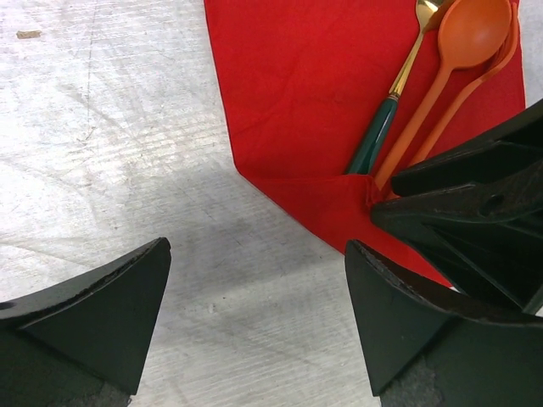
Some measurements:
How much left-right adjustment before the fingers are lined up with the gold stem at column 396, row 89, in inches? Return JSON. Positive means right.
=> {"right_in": 3.1}
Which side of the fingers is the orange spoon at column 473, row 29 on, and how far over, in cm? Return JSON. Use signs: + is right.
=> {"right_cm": 12.6}
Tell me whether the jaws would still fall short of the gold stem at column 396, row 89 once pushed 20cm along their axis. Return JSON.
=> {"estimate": false}
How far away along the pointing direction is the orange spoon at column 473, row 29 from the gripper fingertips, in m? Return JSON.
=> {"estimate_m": 0.130}
